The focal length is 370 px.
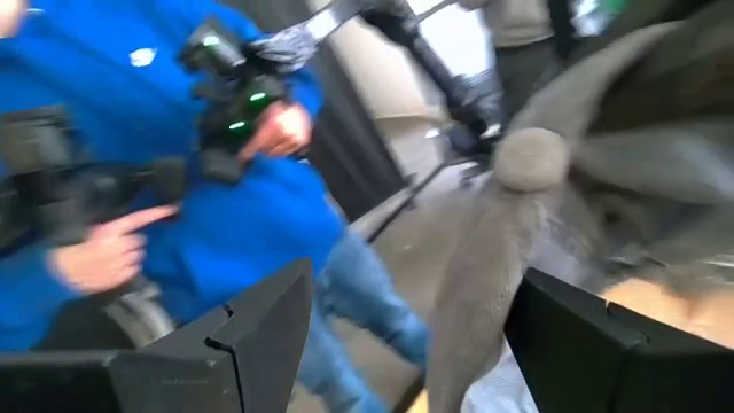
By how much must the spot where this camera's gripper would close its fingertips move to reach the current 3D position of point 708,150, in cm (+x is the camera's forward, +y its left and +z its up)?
(0.2, -9.1, 3.5)

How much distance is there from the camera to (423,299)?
6.006ft

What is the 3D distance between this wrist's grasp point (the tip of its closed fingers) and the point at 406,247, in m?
2.155

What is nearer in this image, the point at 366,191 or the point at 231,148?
the point at 231,148

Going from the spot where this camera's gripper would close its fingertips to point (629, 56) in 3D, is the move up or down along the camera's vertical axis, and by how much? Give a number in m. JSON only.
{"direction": "up", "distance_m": 0.062}

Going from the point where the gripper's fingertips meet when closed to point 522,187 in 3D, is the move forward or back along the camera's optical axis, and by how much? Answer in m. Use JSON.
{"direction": "back", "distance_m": 0.021}

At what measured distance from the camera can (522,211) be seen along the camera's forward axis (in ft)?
0.289

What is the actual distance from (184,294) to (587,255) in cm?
76.5

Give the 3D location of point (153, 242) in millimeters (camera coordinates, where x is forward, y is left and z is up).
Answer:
(682, 410, -68)

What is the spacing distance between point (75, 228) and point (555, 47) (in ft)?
2.476

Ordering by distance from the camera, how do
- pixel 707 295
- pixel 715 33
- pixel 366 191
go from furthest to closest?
pixel 366 191 → pixel 707 295 → pixel 715 33

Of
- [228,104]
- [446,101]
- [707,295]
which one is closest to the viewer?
[707,295]

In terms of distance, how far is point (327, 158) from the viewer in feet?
8.002

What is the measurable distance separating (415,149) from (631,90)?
10.622 ft

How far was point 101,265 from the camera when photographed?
0.486 m

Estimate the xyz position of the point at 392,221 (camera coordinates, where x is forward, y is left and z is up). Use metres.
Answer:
(2.571, -0.137, -0.109)

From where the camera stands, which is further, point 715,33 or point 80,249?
point 80,249

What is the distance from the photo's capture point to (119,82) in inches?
23.49

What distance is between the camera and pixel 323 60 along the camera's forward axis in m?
2.147

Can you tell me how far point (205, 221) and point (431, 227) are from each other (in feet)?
5.688

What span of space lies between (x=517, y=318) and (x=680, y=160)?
76 mm

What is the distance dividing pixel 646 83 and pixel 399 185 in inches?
106.21

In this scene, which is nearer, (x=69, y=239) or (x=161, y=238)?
(x=69, y=239)

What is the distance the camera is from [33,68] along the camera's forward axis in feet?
1.820

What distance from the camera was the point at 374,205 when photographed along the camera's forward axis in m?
2.770

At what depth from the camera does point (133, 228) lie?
0.525 meters

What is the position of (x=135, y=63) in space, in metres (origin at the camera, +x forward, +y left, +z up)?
(0.612, 0.398, 0.239)
